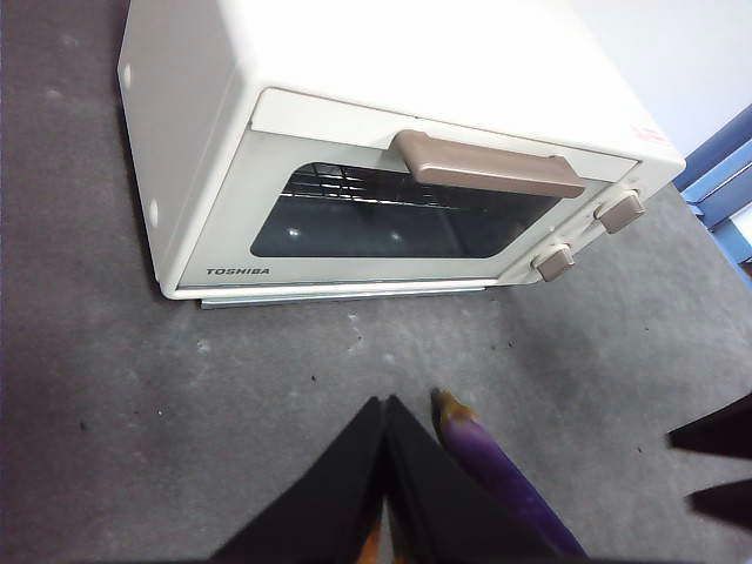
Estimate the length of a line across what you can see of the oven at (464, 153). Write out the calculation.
Actual span ≈ 40.5 cm
Edge pixels: (131, 153), (676, 153)
Apparent span = 676 − 131 = 545 px
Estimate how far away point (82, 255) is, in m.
0.353
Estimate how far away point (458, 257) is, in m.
0.441
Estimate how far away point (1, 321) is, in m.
0.306
